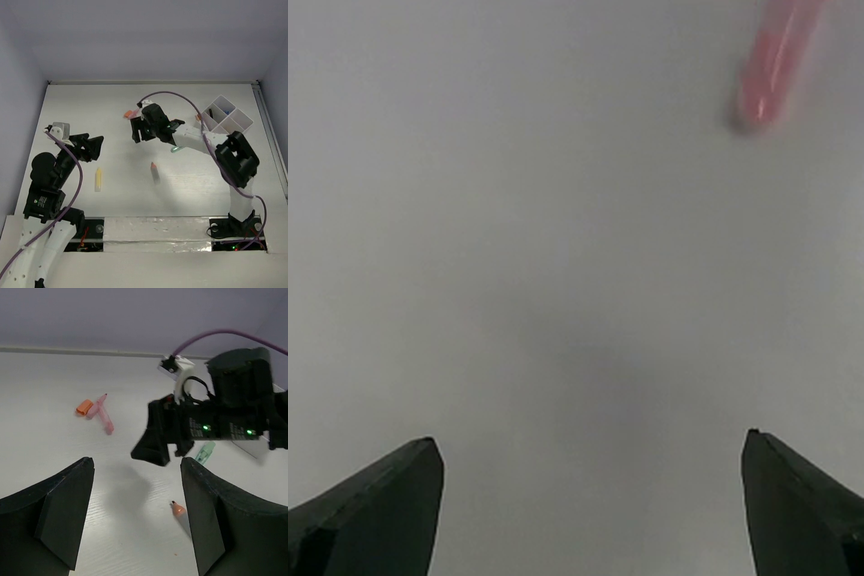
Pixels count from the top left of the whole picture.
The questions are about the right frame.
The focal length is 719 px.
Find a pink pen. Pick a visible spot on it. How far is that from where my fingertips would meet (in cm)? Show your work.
Where the fingertips would meet: pixel (590, 451), depth ~ 14.9 cm
Pink pen: pixel (786, 28), depth ~ 20.2 cm
Forward = object depth - fingertip depth = 20.2 - 14.9 = 5.3 cm
Right of the fingertips ~ 5.4 cm
Down from the fingertips ~ -11.3 cm
Total distance = sqrt(forward**2 + right**2 + down**2) = sqrt(5.3**2 + 5.4**2 + (-11.3)**2) = 13.6 cm
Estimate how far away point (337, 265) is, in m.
0.239
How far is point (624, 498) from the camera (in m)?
0.221
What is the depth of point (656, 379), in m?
0.216
